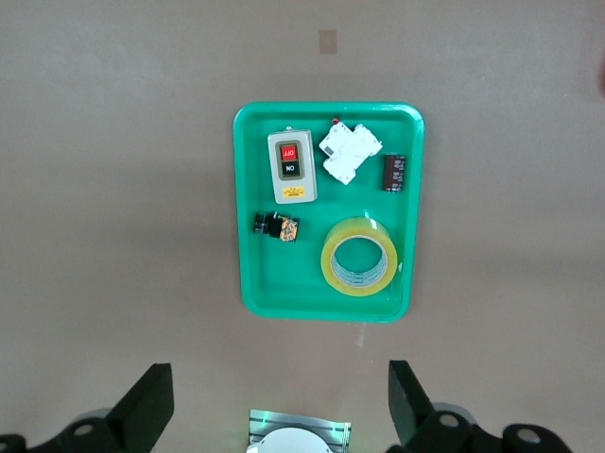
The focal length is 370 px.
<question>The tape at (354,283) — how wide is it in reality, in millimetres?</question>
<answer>107mm</answer>
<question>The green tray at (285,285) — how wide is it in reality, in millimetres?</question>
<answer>261mm</answer>
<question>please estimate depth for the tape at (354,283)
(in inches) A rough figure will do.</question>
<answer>22in</answer>
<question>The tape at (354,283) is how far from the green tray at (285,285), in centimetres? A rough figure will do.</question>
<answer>12cm</answer>
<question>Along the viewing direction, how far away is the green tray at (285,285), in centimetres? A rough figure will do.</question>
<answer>61cm</answer>
